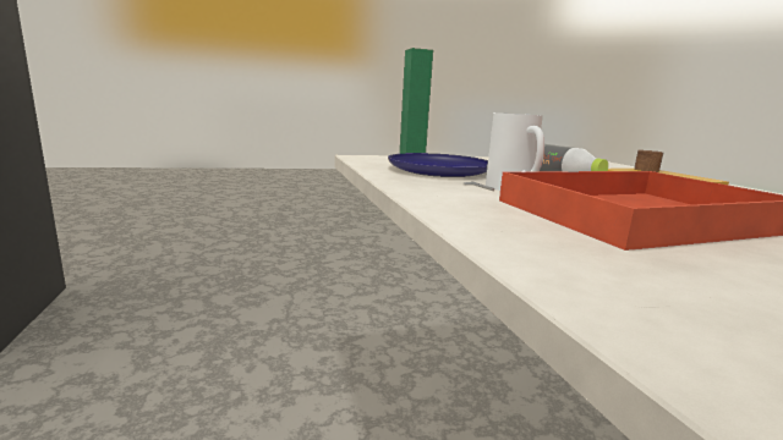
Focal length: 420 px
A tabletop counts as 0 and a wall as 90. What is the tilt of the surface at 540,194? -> 90 deg
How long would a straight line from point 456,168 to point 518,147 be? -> 112 mm
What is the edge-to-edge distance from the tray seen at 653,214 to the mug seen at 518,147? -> 13 mm
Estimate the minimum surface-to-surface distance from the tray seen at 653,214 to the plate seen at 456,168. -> 142 mm
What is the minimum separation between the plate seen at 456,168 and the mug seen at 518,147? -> 30 mm
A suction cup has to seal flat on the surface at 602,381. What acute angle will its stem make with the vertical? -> 90 deg
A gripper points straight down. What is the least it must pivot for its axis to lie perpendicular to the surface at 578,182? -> 90 deg
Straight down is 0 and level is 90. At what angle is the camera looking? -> 75 deg
